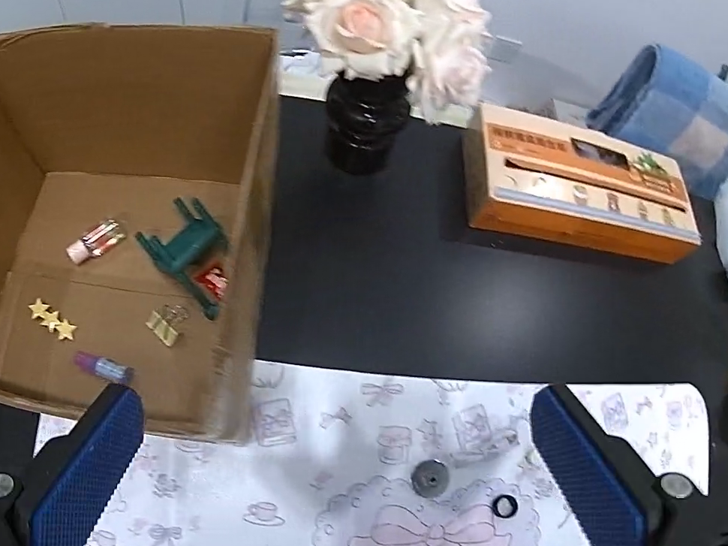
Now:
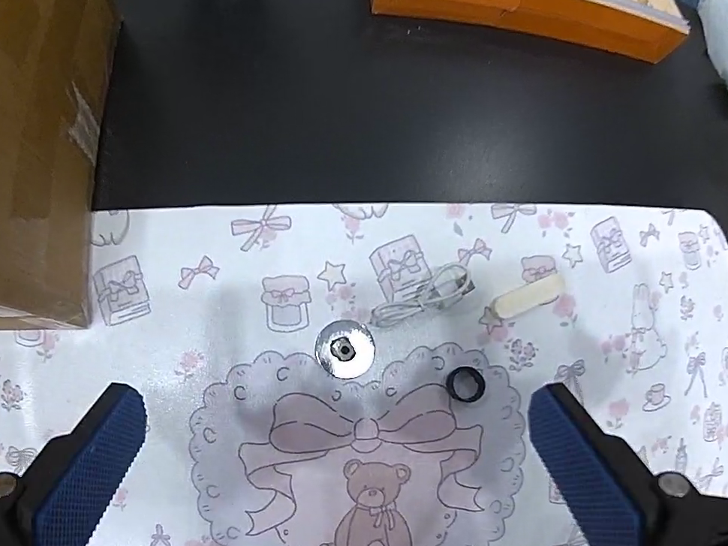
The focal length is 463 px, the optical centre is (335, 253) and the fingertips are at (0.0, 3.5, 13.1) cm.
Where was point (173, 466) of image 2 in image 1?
out of view
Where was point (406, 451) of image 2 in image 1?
out of view
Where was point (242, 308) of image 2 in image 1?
[363, 445]
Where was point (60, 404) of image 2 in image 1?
[208, 497]
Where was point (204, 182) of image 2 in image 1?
[340, 350]
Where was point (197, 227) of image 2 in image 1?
[336, 385]
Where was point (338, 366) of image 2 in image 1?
[424, 489]
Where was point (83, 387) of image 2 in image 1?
[231, 487]
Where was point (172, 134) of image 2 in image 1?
[318, 308]
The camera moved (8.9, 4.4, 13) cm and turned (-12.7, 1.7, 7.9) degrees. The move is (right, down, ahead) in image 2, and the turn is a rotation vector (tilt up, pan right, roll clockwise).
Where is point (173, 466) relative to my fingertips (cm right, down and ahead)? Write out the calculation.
In image 1: out of view, so can't triangulate
Depth: about 25.8 cm
Right of the camera: about -10.3 cm
Down from the camera: about 13.4 cm
Offset = (right, down, depth) - fingertips = (-10.3, 13.4, 25.8) - (0.0, 3.5, 13.1) = (-10.3, 9.9, 12.7) cm
If I closed now, would that point be between the fingertips? no
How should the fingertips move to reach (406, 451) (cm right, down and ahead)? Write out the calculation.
In image 1: out of view, so can't triangulate
Depth: about 27.6 cm
Right of the camera: about 4.5 cm
Down from the camera: about 12.7 cm
Offset = (right, down, depth) - fingertips = (4.5, 12.7, 27.6) - (0.0, 3.5, 13.1) = (4.5, 9.2, 14.5) cm
If I closed now, would that point be between the fingertips? no
